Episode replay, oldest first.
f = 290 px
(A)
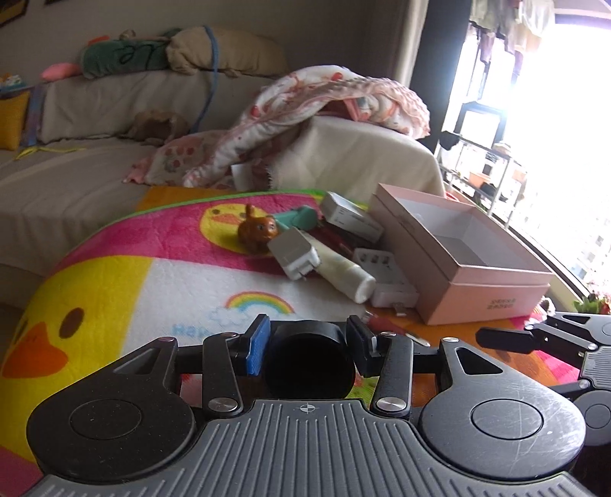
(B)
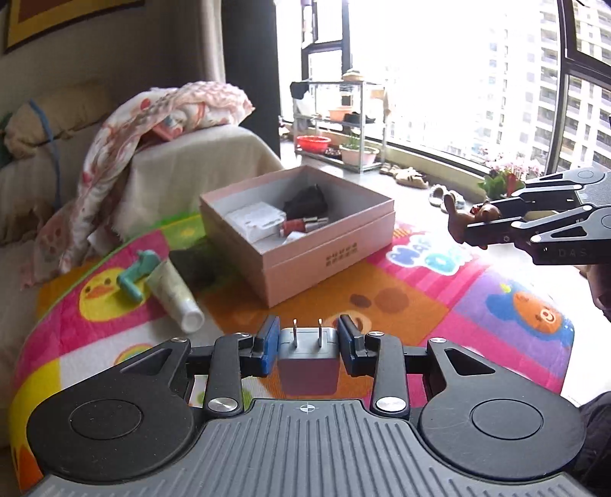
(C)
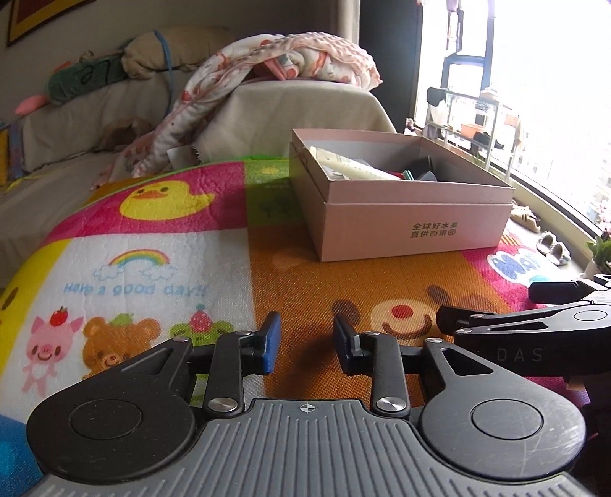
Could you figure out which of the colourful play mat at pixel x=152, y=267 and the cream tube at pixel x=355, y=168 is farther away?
cream tube

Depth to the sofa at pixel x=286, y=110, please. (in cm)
43.5

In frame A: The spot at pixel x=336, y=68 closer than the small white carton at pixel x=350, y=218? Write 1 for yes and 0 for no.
0

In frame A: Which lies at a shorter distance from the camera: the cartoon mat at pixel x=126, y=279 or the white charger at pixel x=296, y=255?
cartoon mat

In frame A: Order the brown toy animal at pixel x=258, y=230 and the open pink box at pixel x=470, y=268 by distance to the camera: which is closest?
open pink box

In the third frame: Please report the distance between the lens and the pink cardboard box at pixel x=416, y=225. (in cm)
22.1

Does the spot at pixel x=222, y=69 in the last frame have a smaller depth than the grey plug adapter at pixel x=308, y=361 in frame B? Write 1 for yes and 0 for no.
0

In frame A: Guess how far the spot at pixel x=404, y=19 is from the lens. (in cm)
60.1

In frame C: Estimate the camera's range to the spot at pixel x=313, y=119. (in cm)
44.9

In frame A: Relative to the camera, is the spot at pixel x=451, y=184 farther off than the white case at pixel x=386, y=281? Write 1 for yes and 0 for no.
1

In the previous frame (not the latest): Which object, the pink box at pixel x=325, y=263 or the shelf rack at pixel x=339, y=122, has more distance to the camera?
shelf rack

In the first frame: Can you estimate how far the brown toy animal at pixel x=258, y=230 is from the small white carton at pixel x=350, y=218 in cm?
11.1

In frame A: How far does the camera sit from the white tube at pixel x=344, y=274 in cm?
25.3

